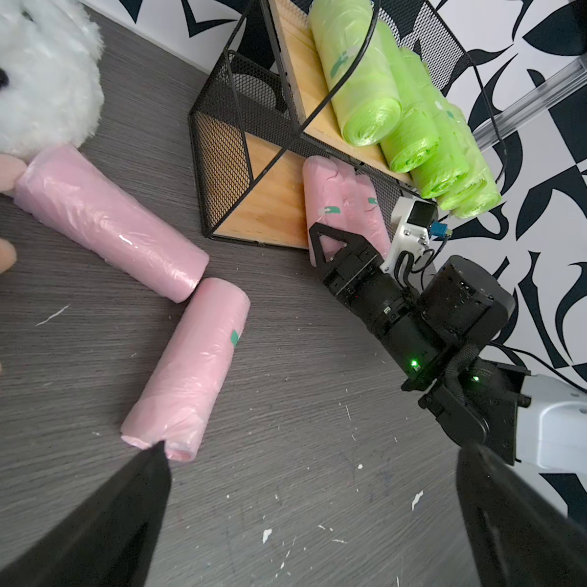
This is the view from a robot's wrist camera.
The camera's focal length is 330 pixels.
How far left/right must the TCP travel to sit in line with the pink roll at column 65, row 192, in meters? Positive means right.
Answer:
-0.171
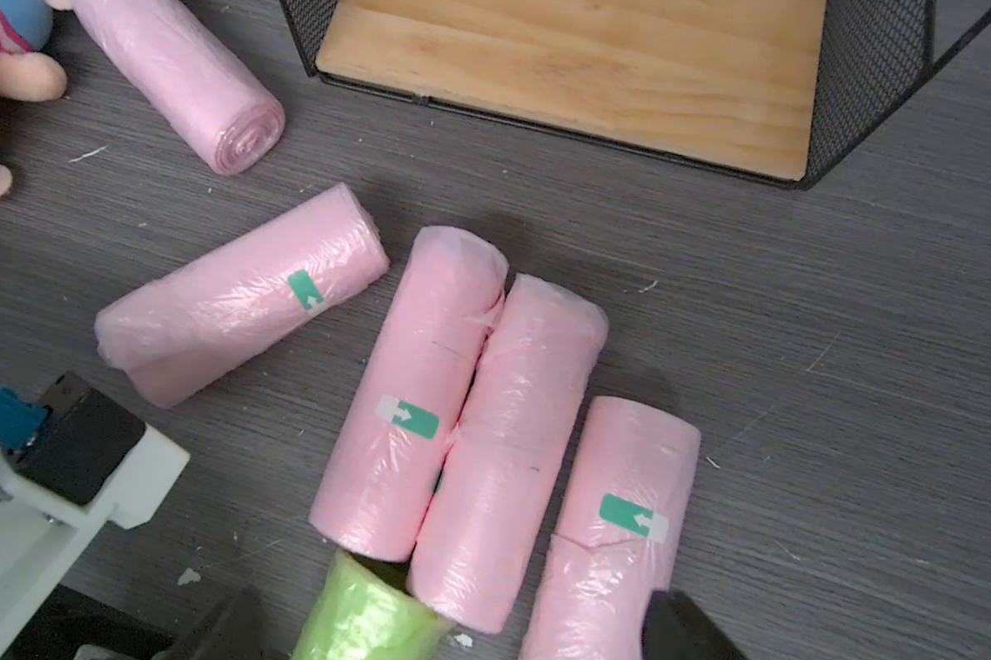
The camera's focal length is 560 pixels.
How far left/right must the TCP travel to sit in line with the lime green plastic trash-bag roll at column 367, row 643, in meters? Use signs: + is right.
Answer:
-0.039
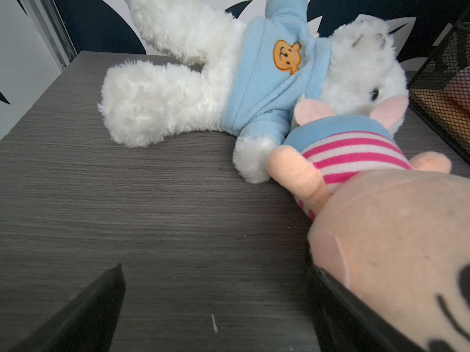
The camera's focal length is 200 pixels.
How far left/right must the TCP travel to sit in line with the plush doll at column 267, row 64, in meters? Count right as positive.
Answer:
0.050
